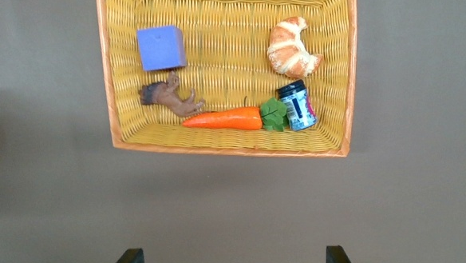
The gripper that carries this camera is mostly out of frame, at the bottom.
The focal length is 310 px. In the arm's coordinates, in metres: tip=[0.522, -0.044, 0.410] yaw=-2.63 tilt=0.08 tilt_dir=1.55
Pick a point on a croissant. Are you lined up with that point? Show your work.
Croissant: at (291, 61)
Spot straight below the gripper: (257, 132)
Error right in the image ≈ 0.055 m
Error up in the image ≈ 0.119 m
Image right, in the arm's axes = (cos(yaw), sin(yaw)) = (cos(-2.63), sin(-2.63)) = (-0.872, -0.490)
Image up, in the arm's axes = (-sin(yaw), cos(yaw)) = (0.490, -0.872)
Move = error right × image right + error up × image up = 0.055 × (-0.872, -0.490) + 0.119 × (0.490, -0.872) = (0.010, -0.131) m
New position = tip + move = (0.522, -0.044) + (0.010, -0.131) = (0.532, -0.175) m
Distance to move = √(0.010² + (-0.131)²) = 0.131 m
Lined up (within 0.02 m)? 0.131 ≥ 0.02, so no
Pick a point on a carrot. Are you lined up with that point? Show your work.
Carrot: at (243, 117)
Spot straight below the gripper: (257, 132)
Error right in the image ≈ -0.024 m
Error up in the image ≈ 0.027 m
Image right, in the arm's axes = (cos(yaw), sin(yaw)) = (cos(-2.63), sin(-2.63)) = (-0.872, -0.490)
Image up, in the arm's axes = (-sin(yaw), cos(yaw)) = (0.490, -0.872)
Move = error right × image right + error up × image up = -0.024 × (-0.872, -0.490) + 0.027 × (0.490, -0.872) = (0.034, -0.012) m
New position = tip + move = (0.522, -0.044) + (0.034, -0.012) = (0.556, -0.056) m
Distance to move = √(0.034² + (-0.012)²) = 0.036 m
Lined up (within 0.02 m)? 0.036 ≥ 0.02, so no
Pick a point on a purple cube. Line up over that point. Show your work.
Purple cube: at (160, 43)
Spot straight below the gripper: (257, 132)
Error right in the image ≈ -0.148 m
Error up in the image ≈ 0.147 m
Image right, in the arm's axes = (cos(yaw), sin(yaw)) = (cos(-2.63), sin(-2.63)) = (-0.872, -0.490)
Image up, in the arm's axes = (-sin(yaw), cos(yaw)) = (0.490, -0.872)
Move = error right × image right + error up × image up = -0.148 × (-0.872, -0.490) + 0.147 × (0.490, -0.872) = (0.201, -0.056) m
New position = tip + move = (0.522, -0.044) + (0.201, -0.056) = (0.723, -0.100) m
Distance to move = √(0.201² + (-0.056)²) = 0.209 m
Lined up before the move (within 0.02 m)? 0.209 ≥ 0.02, so no
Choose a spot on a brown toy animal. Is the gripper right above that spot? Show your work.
Brown toy animal: at (160, 93)
Spot straight below the gripper: (257, 132)
Error right in the image ≈ -0.164 m
Error up in the image ≈ 0.070 m
Image right, in the arm's axes = (cos(yaw), sin(yaw)) = (cos(-2.63), sin(-2.63)) = (-0.872, -0.490)
Image up, in the arm's axes = (-sin(yaw), cos(yaw)) = (0.490, -0.872)
Move = error right × image right + error up × image up = -0.164 × (-0.872, -0.490) + 0.070 × (0.490, -0.872) = (0.177, 0.019) m
New position = tip + move = (0.522, -0.044) + (0.177, 0.019) = (0.699, -0.025) m
Distance to move = √(0.177² + 0.019²) = 0.178 m
Lined up (within 0.02 m)? 0.178 ≥ 0.02, so no
